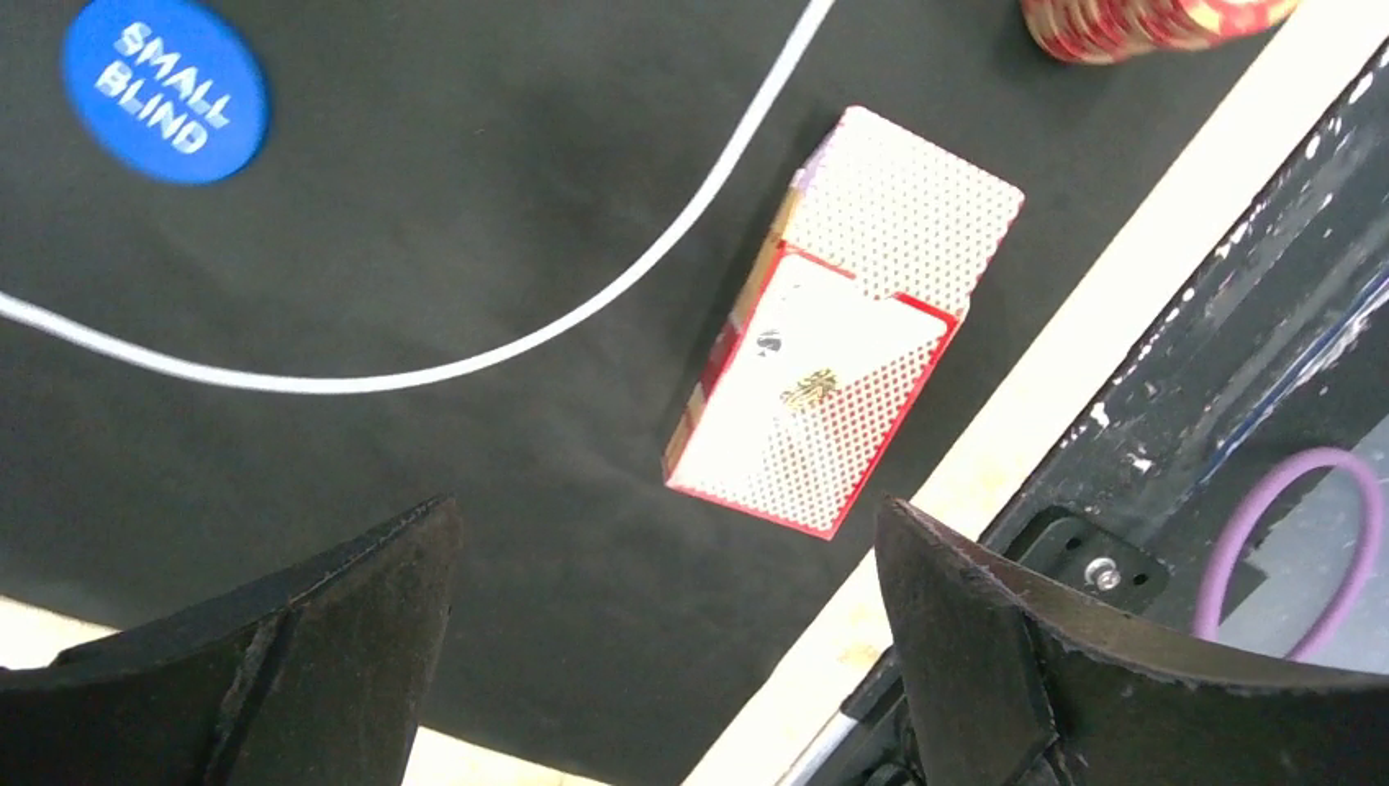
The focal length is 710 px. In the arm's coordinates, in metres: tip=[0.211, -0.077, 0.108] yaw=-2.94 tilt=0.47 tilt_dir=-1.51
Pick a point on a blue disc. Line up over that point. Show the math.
Blue disc: at (161, 72)
Going straight down, the gripper lands at: (658, 360)
Gap right in the image ≈ -0.134 m
Gap up in the image ≈ 0.088 m
Image right, in the arm's axes = (cos(yaw), sin(yaw)) = (cos(-2.94), sin(-2.94)) = (-0.980, -0.200)
Image up, in the arm's axes = (-sin(yaw), cos(yaw)) = (0.200, -0.980)
Move = gap right × image right + gap up × image up = -0.134 × (-0.980, -0.200) + 0.088 × (0.200, -0.980) = (0.149, -0.059) m
Goal = tip + move = (0.211, -0.077) + (0.149, -0.059) = (0.360, -0.136) m
Length of the move = √(0.149² + (-0.059)²) = 0.160 m
Lined up before moving (within 0.02 m)? 0.160 ≥ 0.02, so no
